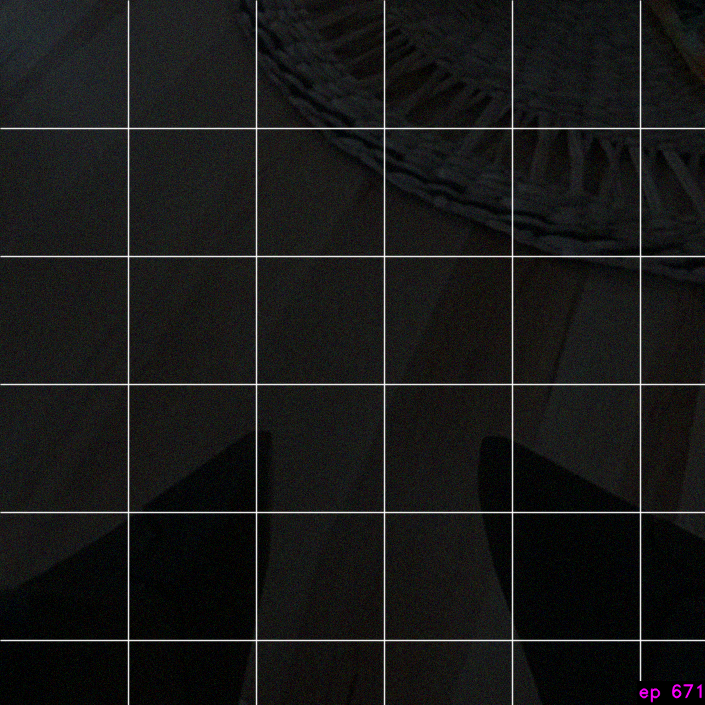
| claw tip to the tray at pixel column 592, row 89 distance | 22.7 cm. |
